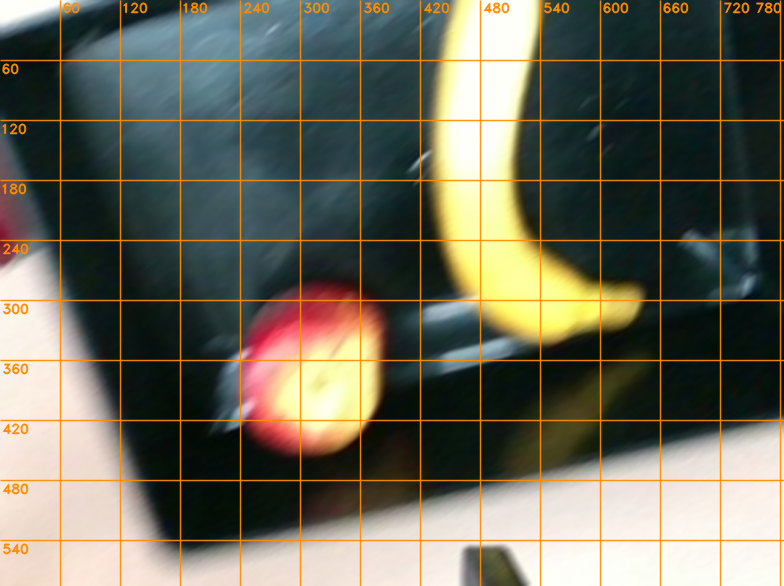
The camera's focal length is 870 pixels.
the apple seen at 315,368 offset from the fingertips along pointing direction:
23.1 centimetres
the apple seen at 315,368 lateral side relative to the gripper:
Right
